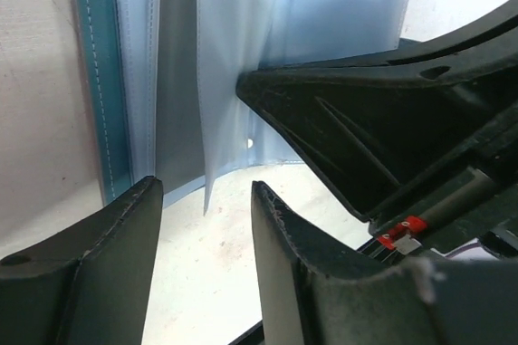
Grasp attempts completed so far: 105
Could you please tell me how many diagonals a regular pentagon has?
A regular pentagon has five diagonals.

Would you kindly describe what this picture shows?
Black gripper fingers are at the bottom edge while another black gripper reaches in from the right to a blue-grey, wallet-like item with stitched edges over a pale surface.

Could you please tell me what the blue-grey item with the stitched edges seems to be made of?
It seems to be made of leather or a leather-like material.

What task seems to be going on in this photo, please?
Handling a stitched, wallet-like item

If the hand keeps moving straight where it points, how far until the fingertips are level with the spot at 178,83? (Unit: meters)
~0.041 meters

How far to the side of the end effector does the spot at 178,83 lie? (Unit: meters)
left by 0.012 meters

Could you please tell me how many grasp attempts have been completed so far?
105 grasp attempts

